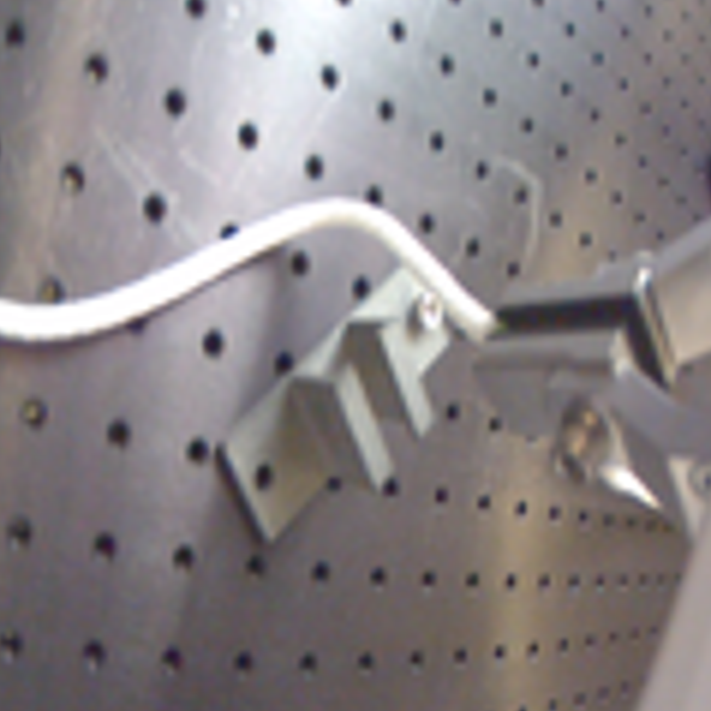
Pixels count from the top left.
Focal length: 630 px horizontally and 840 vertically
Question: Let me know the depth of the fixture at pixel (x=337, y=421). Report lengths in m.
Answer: Estimated at 0.183 m.

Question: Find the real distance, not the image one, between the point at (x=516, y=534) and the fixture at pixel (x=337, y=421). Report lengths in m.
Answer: Best guess: 0.122 m.

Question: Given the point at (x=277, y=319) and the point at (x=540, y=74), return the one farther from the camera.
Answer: The point at (x=540, y=74), I'd say.

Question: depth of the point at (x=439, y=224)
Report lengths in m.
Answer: It's roughly 0.234 m from the lens.

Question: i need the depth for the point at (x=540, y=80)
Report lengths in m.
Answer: I'd estimate 0.268 m.

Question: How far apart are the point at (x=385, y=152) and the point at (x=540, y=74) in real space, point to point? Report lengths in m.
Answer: It comes to 0.098 m.

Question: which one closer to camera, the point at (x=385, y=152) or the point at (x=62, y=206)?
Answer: The point at (x=62, y=206) is closer.

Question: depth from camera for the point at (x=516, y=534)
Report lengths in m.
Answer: About 0.267 m from the camera.

